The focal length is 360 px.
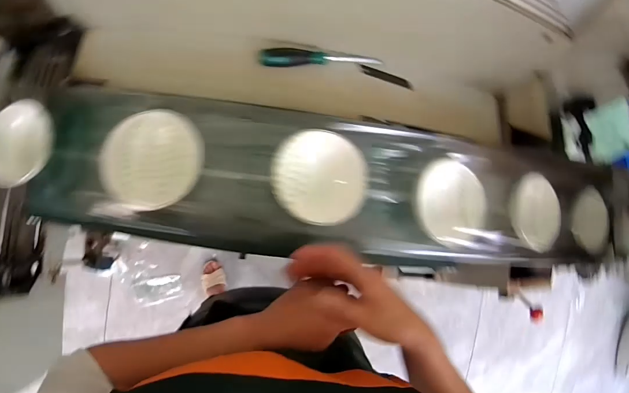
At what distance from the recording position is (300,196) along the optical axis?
0.412m

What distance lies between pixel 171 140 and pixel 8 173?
0.240 meters

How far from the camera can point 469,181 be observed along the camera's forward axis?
477mm

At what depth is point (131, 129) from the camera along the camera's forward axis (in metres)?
0.371

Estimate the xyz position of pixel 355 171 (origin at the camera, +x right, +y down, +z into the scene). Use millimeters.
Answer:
(50, -29, 429)

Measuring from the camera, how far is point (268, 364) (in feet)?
0.889

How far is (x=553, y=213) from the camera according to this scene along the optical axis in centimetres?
48.8

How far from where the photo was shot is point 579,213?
52.1 centimetres

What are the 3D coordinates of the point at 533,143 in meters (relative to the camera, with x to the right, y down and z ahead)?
(0.529, -0.114, 0.726)

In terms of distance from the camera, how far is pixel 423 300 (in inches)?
53.90

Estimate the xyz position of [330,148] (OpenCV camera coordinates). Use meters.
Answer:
(0.020, -0.057, 0.424)

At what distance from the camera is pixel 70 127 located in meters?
0.587

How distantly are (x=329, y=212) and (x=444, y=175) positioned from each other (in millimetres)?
178

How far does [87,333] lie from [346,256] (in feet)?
4.190

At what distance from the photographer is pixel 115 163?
367mm
